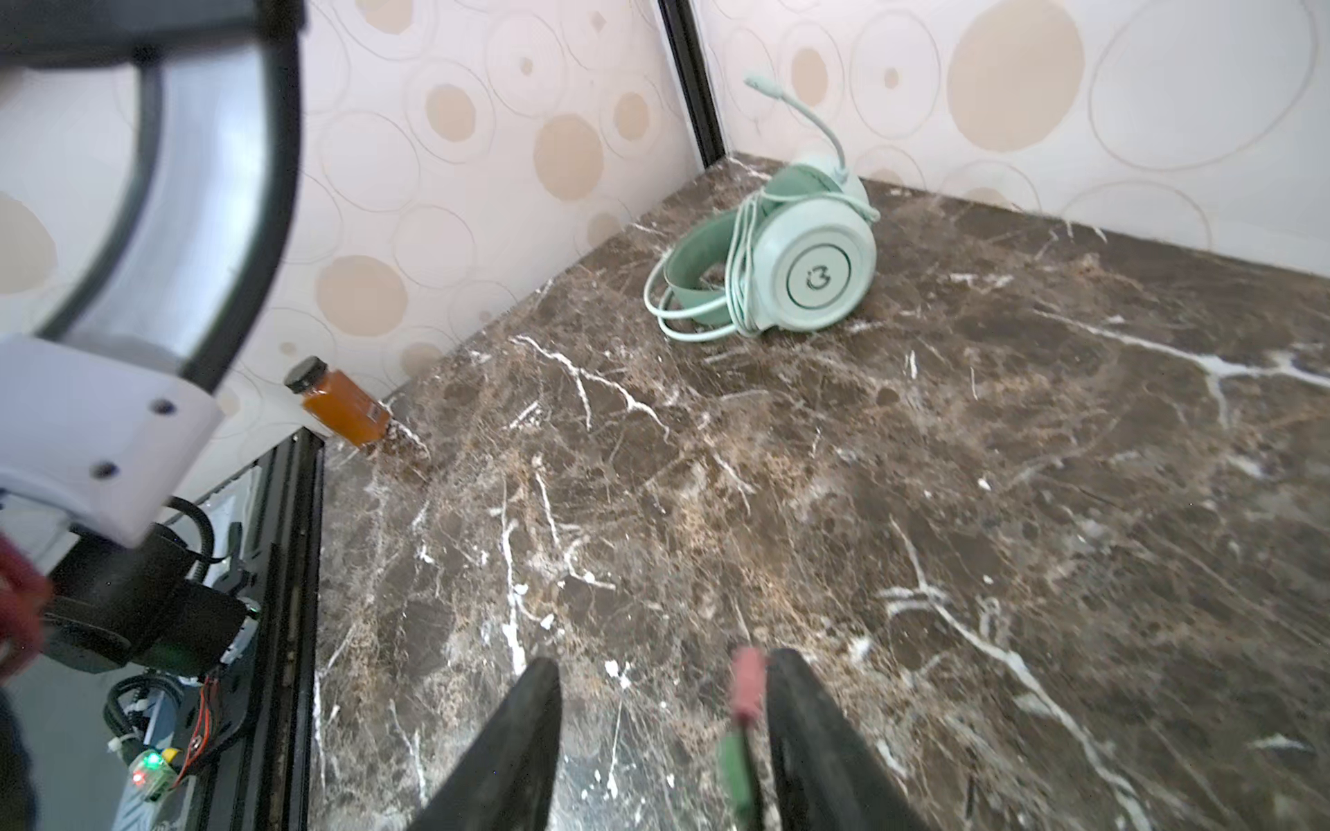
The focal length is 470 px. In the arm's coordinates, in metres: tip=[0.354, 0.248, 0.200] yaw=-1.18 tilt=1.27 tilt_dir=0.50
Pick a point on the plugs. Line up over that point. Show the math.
Plugs: at (746, 680)
Where the gripper would land: (793, 804)
Offset right in the picture ≈ -0.016 m
Offset up in the picture ≈ 0.053 m
Picture right, in the arm's axes = (cos(yaw), sin(yaw)) = (cos(-1.18), sin(-1.18)) = (0.381, -0.925)
Picture up, in the arm's axes = (-sin(yaw), cos(yaw)) = (0.925, 0.381)
Move = offset right × picture right + offset up × picture up = -0.016 × (0.381, -0.925) + 0.053 × (0.925, 0.381) = (0.043, 0.035) m
Goal = tip + move = (0.354, 0.248) + (0.043, 0.035) = (0.397, 0.283) m
Distance to move = √(0.043² + 0.035²) = 0.055 m
Lined up to begin with (within 0.02 m)? 0.055 ≥ 0.02, so no
